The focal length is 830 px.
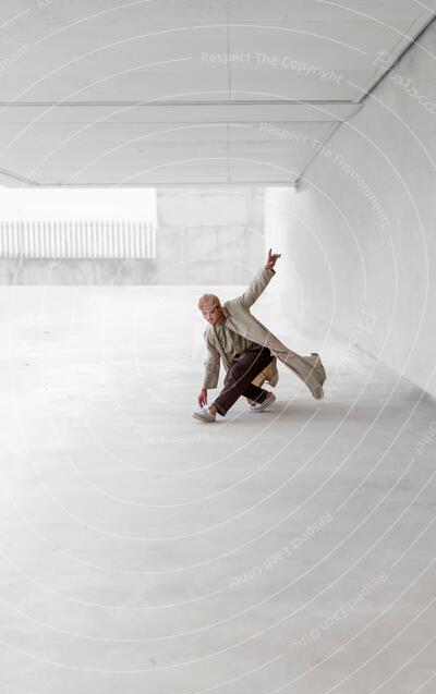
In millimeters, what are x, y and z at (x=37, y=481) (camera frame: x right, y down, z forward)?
(-1106, 822, 5084)

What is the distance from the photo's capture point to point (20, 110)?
10365mm

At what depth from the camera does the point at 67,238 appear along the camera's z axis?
29526 millimetres

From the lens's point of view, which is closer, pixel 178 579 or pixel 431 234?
pixel 178 579

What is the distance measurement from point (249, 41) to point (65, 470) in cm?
421

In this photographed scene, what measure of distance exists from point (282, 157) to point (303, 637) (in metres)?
12.6

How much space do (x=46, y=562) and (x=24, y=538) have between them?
0.36 meters

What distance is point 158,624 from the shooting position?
10.1 feet

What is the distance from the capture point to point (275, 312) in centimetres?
1904

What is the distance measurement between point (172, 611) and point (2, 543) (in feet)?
3.87

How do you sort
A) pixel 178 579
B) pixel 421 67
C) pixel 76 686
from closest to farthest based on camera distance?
pixel 76 686
pixel 178 579
pixel 421 67

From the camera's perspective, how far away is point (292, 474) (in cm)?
510

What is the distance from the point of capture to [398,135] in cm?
841

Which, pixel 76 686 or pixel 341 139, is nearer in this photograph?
pixel 76 686

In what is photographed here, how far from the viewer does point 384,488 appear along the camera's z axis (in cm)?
474

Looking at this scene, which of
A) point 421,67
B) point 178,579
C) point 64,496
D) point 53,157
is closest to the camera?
point 178,579

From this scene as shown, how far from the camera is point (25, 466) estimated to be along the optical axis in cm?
541

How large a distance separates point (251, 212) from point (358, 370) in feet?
66.4

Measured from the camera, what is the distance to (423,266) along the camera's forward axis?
25.0 feet

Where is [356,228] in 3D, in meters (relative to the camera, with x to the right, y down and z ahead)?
(1.85, -1.58, 11.16)

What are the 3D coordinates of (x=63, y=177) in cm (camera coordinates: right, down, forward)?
(-318, -351, 1720)

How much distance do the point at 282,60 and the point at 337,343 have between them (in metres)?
4.93

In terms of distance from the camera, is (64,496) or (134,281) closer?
(64,496)
